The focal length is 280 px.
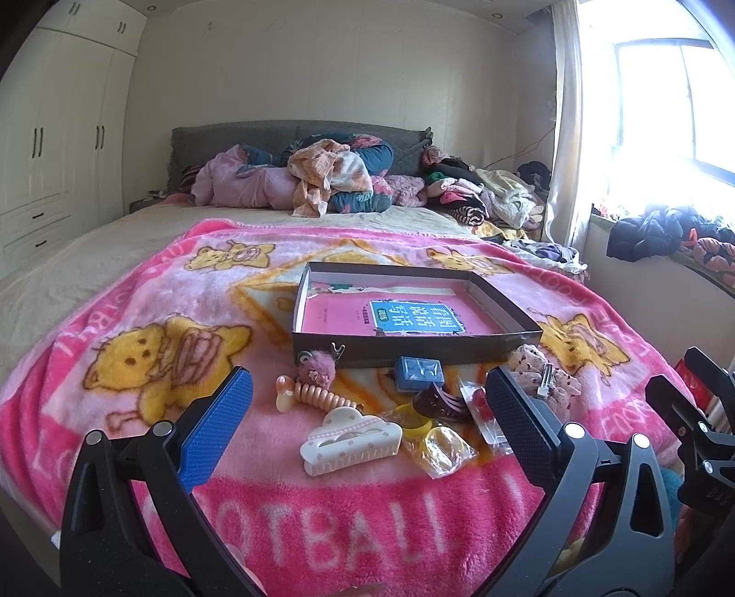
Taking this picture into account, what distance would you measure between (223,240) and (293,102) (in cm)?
193.1

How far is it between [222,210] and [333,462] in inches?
55.77

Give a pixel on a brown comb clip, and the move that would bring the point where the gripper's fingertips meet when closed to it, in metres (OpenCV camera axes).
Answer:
[438, 403], offset (0.059, 0.057, 0.086)

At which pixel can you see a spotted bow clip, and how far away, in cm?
(547,380), 22.1 cm

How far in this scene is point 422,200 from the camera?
6.133ft

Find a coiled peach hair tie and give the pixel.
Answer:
(318, 397)

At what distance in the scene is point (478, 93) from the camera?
2043 mm

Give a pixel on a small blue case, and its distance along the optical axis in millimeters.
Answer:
[418, 375], 252 millimeters

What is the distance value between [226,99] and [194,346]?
8.254 ft

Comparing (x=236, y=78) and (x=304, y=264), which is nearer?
(x=304, y=264)

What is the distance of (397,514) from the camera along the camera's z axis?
0.490 feet

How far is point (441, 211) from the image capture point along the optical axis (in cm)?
179.8

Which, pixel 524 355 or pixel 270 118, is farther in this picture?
pixel 270 118

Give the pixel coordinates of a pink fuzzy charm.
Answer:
[318,371]

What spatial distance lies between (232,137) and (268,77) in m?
0.647

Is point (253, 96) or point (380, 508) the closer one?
point (380, 508)

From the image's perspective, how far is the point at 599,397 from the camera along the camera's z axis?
0.226m

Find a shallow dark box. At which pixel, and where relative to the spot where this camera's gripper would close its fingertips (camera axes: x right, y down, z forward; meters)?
(414, 352), offset (0.049, 0.026, 0.155)

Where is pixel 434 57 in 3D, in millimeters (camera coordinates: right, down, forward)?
(614, -2139, 1862)

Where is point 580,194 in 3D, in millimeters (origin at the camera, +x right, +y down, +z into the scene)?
(1449, -667, 1427)

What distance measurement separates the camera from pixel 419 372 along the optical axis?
25.5 cm

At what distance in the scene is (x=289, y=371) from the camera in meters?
0.270

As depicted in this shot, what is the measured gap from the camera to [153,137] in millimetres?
1763
